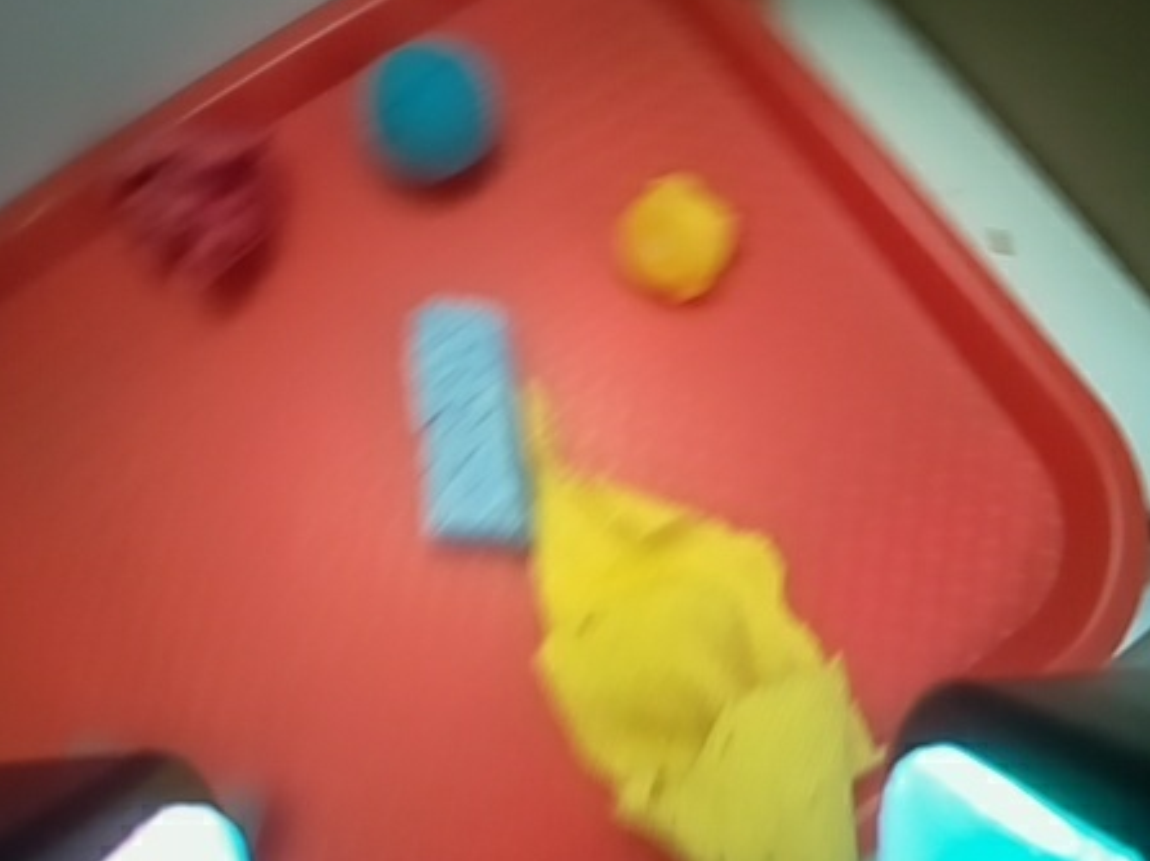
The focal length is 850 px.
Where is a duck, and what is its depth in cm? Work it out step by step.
Pixel: (674, 238)
Edges: (638, 287), (714, 192)
Size in pixels = √((714 − 638)² + (287 − 192)²) = 122 px
Physical size ≈ 3.5 cm
Depth = focal length × physical size / size in pixels = 850 × 3.5 / 122 = 24.4 cm
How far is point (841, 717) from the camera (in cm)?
19.6
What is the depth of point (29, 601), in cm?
24.9
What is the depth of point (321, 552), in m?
0.249
